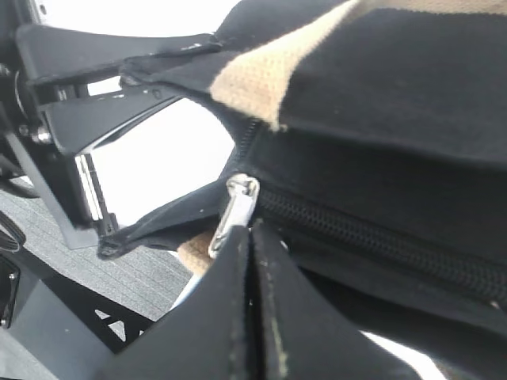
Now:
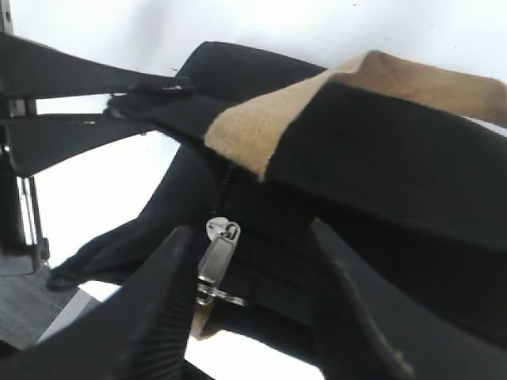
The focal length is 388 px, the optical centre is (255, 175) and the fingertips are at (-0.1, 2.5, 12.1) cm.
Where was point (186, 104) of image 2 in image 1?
[202, 60]
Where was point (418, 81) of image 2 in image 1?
out of view
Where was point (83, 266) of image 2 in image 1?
[127, 235]
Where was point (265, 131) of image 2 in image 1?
[275, 73]
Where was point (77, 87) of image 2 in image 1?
[100, 63]
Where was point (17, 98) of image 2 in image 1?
[63, 84]
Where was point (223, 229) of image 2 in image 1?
[244, 187]
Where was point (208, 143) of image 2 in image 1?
[215, 96]
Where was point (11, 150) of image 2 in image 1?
[54, 132]
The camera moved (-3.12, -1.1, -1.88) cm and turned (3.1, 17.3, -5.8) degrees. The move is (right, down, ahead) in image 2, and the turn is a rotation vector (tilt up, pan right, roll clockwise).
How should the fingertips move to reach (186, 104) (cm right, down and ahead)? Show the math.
Match in image 1: (202, 60)
Lens distortion: small
With the camera's turn undone = (202, 60) rotated by (-3.1, -17.3, 5.8) degrees = (88, 62)
Shift in x = 88 − 186 = -98 px
Pixels from centre = 88 − 255 = -167 px
Depth = (focal length × move right − pixels from centre × move ahead) / shift = (388 × (-3.12) − (-167) × (-1.88)) / (-98) = (-1210.56 − 313.96) / (-98) = -1524.52 / (-98) = 15.6 cm
Right of the camera = (x − centre x) × depth / focal length = (186 − 255) × 15.6 / 388 = -2.8 cm
Down from the camera = (y − centre y) × depth / focal length = (104 − 175) × 15.6 / 388 = -2.9 cm
From the fingertips = (right, down, depth) − fingertips = (-2.8, -2.9, 15.6) − (-0.1, 2.5, 12.1) = (-2.7, -5.4, 3.5) cm
Would closing now pinch that exact spot? no
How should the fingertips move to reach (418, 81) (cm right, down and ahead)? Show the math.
Match in image 1: out of view, so can't triangulate
Depth by eye ≈ 24.4 cm
Right of the camera = (x − centre x) × depth / focal length = (418 − 255) × 24.4 / 388 = 10.3 cm
Down from the camera = (y − centre y) × depth / focal length = (81 − 175) × 24.4 / 388 = -5.9 cm
From the fingertips = (right, down, depth) − fingertips = (10.3, -5.9, 24.4) − (-0.1, 2.5, 12.1) = (10.4, -8.4, 12.3) cm
Would closing now pinch that exact spot? no
